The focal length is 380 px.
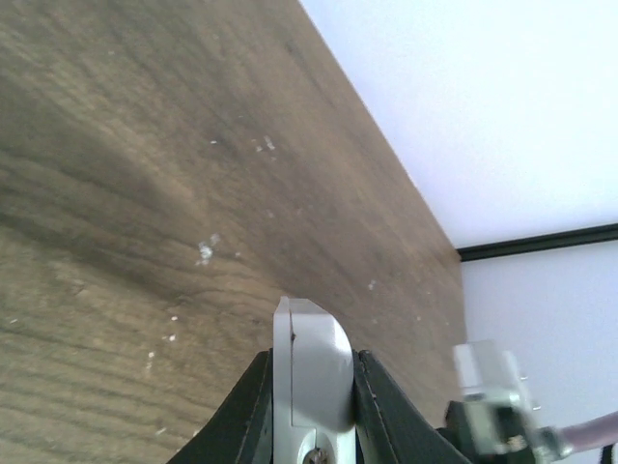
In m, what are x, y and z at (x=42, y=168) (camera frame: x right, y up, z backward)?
(-0.137, 0.034, -0.188)

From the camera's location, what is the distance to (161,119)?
0.258 m

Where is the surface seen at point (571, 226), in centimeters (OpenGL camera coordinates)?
(60.5, 2.0, -87.7)

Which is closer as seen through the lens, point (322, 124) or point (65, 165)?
point (65, 165)

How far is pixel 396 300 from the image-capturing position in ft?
1.821

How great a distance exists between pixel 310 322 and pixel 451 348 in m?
0.756

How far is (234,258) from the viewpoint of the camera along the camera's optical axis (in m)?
0.292

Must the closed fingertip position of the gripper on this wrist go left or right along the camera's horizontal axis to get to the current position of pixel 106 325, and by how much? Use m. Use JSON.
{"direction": "left", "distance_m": 0.111}

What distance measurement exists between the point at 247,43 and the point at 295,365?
359 millimetres

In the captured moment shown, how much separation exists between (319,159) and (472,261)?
0.730 m

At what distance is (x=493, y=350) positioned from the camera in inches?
7.70

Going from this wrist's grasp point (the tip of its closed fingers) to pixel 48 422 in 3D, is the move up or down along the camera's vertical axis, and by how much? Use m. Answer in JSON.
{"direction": "down", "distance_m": 0.051}

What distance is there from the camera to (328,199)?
439 mm

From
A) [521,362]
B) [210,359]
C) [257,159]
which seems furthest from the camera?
[521,362]

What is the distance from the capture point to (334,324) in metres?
0.084

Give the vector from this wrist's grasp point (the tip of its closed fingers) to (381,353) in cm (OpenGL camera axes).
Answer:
(8.7, -11.5, -38.6)

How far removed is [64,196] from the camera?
0.639 feet

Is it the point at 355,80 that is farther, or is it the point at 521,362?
the point at 521,362

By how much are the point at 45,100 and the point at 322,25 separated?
0.441 meters

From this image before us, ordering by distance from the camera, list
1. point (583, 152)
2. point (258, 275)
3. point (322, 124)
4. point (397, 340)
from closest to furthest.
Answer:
1. point (258, 275)
2. point (322, 124)
3. point (397, 340)
4. point (583, 152)

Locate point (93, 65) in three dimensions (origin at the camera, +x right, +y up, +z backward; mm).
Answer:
(-131, 101, -223)

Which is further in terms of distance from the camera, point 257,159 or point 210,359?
point 257,159

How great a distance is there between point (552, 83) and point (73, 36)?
0.629 m

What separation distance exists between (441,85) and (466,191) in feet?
0.950

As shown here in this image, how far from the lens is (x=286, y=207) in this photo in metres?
0.364

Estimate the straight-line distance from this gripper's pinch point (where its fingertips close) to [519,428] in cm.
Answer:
12.7

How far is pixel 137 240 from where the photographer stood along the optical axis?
8.89 inches
